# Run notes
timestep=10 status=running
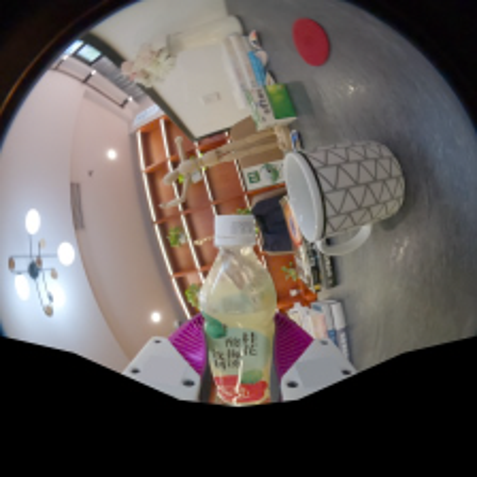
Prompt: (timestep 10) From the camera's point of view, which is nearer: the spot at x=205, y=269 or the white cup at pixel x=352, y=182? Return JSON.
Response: {"result": "white cup at pixel x=352, y=182"}

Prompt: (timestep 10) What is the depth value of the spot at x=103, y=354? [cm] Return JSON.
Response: {"result_cm": 102.8}

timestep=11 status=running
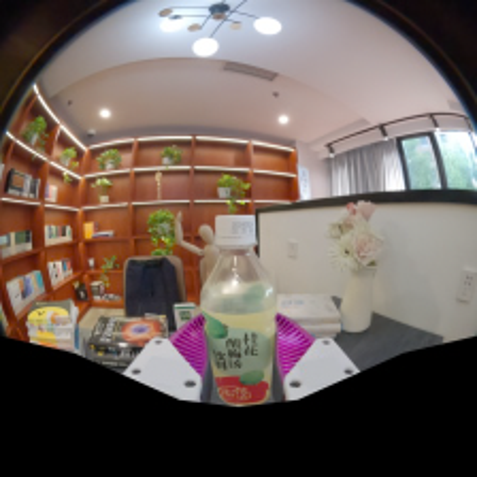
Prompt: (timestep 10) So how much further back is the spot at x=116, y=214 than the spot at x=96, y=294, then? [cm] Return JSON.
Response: {"result_cm": 54.0}

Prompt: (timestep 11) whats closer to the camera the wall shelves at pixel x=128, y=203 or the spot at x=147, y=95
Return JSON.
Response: {"result": "spot at x=147, y=95"}

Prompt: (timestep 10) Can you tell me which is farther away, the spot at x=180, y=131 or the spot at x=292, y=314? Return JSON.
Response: {"result": "spot at x=180, y=131"}

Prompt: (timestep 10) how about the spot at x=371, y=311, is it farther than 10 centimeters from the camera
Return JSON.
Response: {"result": true}

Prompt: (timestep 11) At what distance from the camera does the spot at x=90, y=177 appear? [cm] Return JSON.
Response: {"result_cm": 176.6}

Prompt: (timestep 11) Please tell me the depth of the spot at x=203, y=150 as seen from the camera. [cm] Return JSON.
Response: {"result_cm": 232.8}

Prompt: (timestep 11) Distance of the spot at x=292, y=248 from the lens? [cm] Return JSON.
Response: {"result_cm": 101.1}

